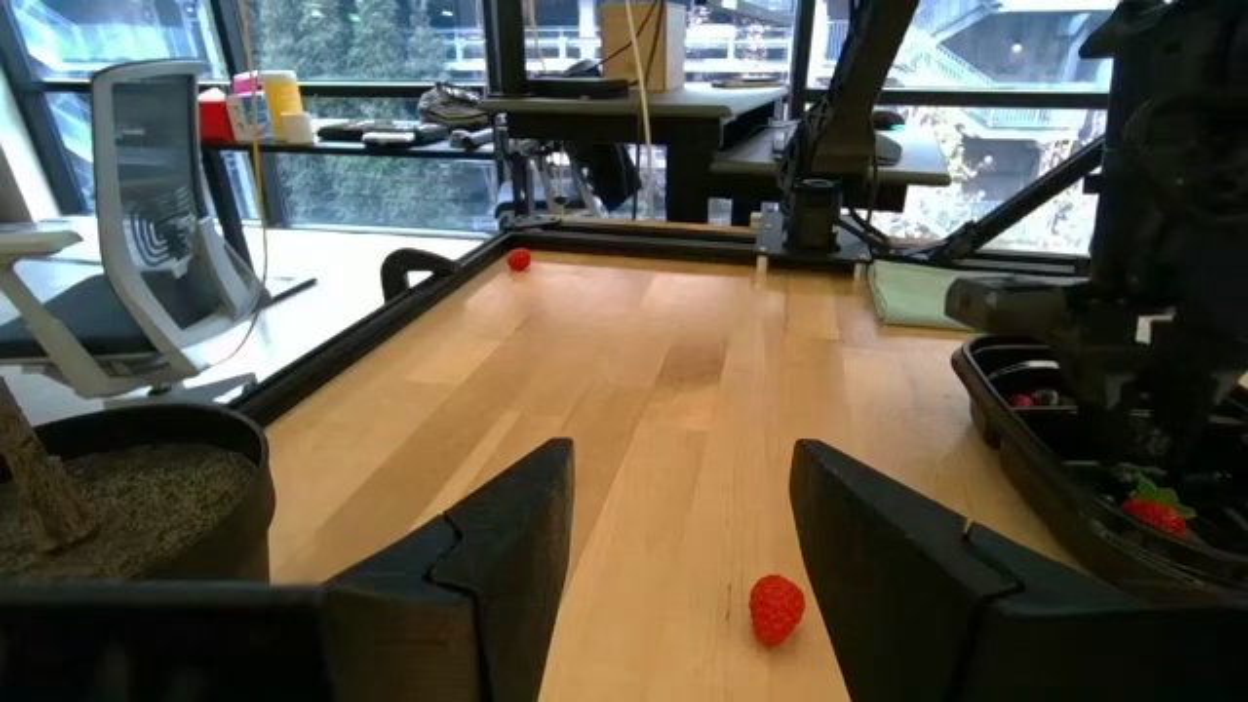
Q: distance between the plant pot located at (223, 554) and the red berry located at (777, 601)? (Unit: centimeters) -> My estimate is 22.2 cm.
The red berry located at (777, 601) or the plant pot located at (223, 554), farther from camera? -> The farther one is the red berry.
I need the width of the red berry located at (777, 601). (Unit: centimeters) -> Maybe 2.2 cm.
